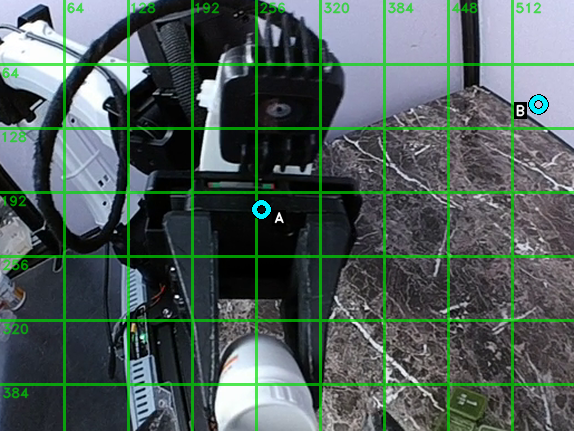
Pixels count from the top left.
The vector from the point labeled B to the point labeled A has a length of 74 centimetres.
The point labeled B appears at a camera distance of 63 centimetres.
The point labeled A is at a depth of 16 centimetres.
